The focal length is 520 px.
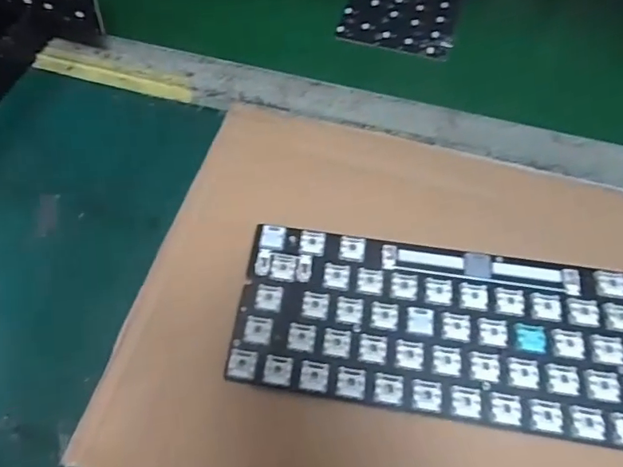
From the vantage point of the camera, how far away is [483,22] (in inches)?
47.70

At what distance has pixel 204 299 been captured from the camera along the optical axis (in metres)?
0.297

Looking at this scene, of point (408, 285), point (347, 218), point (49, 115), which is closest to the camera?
point (408, 285)

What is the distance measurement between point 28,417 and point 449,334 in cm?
23.3

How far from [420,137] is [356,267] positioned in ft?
0.403

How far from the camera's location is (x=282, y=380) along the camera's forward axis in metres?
0.271

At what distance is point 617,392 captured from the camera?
27.1 centimetres

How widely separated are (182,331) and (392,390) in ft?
0.385

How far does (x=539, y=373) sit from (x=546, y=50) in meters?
1.040

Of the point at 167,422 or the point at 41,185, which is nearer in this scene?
the point at 167,422

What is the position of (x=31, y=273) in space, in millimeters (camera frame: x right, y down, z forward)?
(-178, 25, 318)

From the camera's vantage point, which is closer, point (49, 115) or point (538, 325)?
point (538, 325)

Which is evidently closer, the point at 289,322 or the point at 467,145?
the point at 289,322

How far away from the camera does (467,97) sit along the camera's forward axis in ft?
4.307

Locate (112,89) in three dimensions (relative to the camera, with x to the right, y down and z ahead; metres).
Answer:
(-0.156, -0.113, 0.390)

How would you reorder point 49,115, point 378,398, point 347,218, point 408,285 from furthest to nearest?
point 49,115 → point 347,218 → point 408,285 → point 378,398

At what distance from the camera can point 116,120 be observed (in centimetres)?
37.6

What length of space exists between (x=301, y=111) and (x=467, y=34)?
103.2cm

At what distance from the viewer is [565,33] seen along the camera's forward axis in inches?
42.19

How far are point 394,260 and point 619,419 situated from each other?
13.1 cm

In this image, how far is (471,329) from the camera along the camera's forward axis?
284mm

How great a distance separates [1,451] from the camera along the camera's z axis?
27.1 centimetres

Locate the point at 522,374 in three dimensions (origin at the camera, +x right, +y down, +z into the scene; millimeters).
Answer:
(106, 71, 274)
